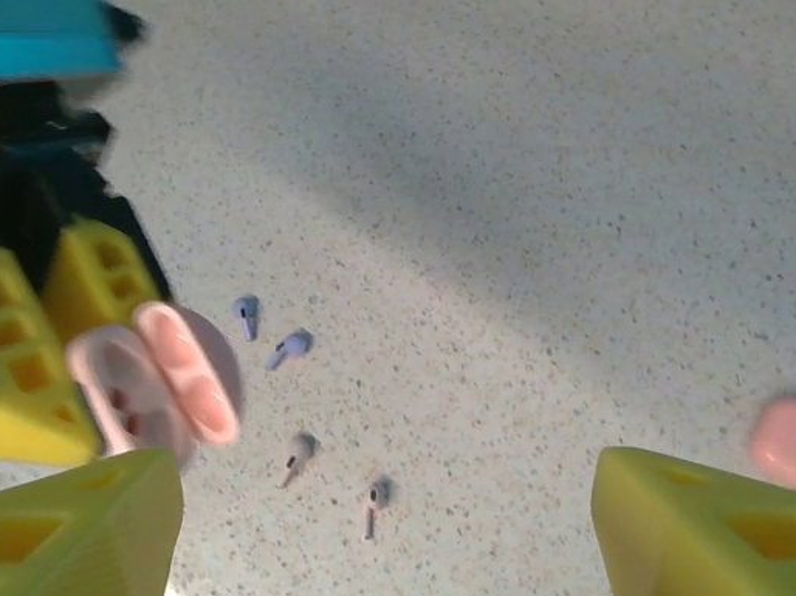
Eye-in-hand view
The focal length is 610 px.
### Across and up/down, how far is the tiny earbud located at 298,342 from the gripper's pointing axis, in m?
0.057 m to the left and 0.167 m down

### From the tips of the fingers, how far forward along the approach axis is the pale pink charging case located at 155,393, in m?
about 0.072 m

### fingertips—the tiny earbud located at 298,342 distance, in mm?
about 328 mm

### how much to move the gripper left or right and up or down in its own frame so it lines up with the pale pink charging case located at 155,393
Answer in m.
0.067 m to the left and 0.044 m down

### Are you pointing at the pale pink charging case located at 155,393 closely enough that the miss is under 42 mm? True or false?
false

